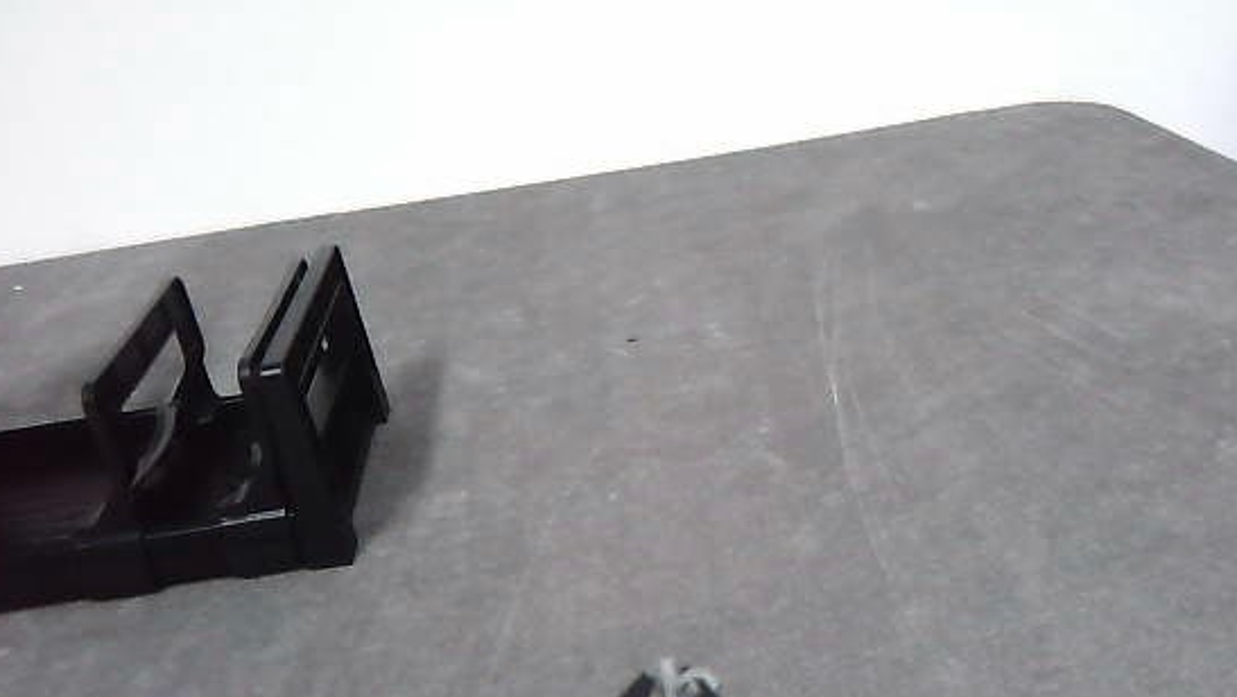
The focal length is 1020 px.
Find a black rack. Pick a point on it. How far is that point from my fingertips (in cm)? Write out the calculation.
Where the fingertips would meet: pixel (677, 696), depth ~ 13.4 cm
Black rack: pixel (120, 501), depth ~ 35.8 cm
Forward = object depth - fingertip depth = 35.8 - 13.4 = 22.4 cm
Right of the fingertips ~ -19.5 cm
Down from the fingertips ~ -2.5 cm
Total distance = sqrt(forward**2 + right**2 + down**2) = sqrt(22.4**2 + (-19.5)**2 + (-2.5)**2) = 29.8 cm
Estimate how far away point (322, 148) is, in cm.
68.7
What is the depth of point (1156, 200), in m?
0.562
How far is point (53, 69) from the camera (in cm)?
63.8
